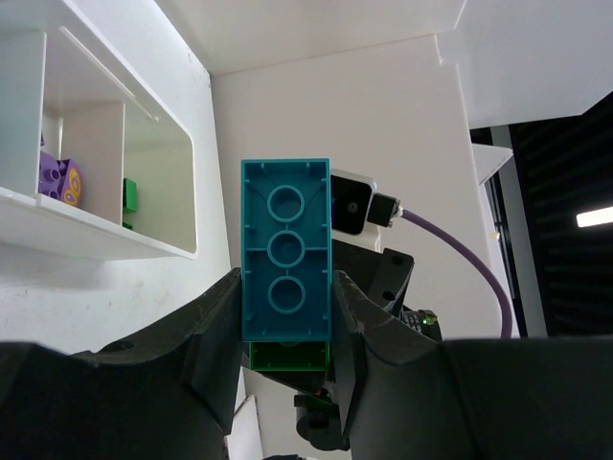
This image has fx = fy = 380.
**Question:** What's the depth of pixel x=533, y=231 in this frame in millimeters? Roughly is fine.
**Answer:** Its depth is about 3431 millimetres.

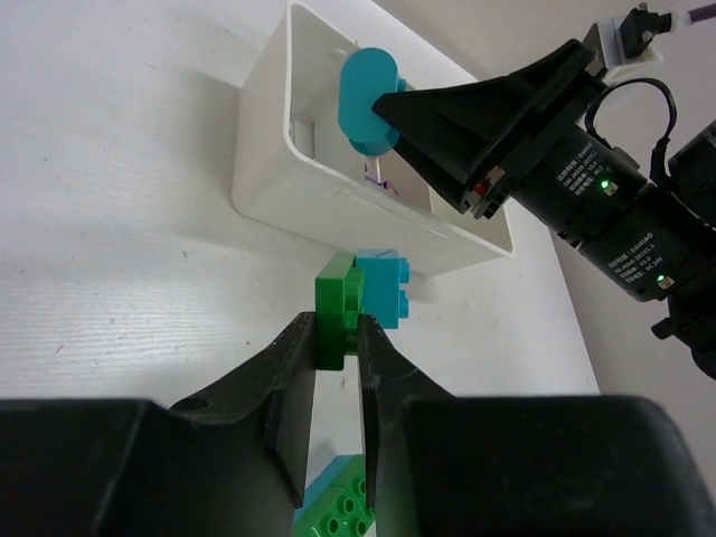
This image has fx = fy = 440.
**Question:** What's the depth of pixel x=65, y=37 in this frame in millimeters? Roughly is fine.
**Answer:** Its depth is about 279 millimetres.

